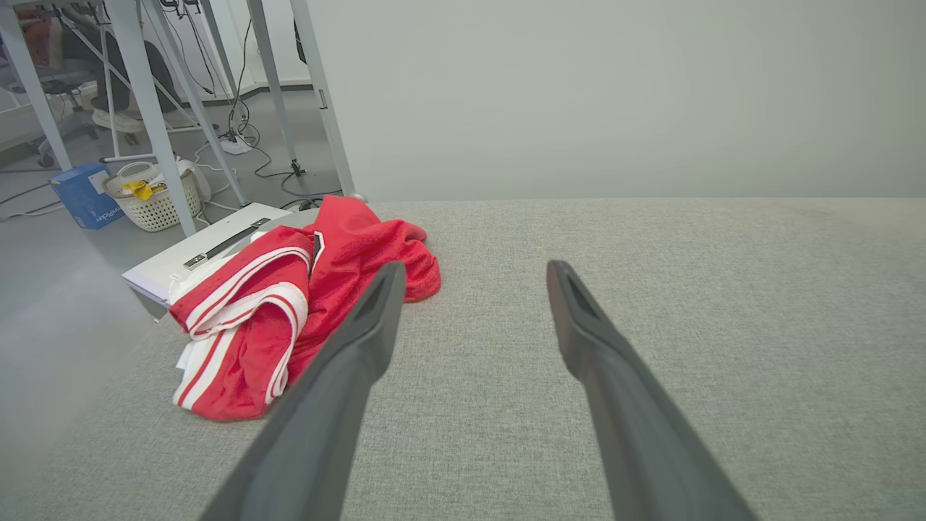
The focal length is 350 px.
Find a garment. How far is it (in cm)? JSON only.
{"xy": [265, 310], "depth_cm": 23.8}
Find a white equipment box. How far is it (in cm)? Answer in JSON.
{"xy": [171, 265], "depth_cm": 65.6}
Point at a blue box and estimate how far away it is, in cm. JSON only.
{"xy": [95, 210], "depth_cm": 107.0}
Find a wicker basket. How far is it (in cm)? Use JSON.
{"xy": [153, 214], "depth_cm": 100.9}
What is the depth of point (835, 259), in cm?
29.8
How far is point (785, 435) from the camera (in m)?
0.188
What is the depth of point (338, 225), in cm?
26.5
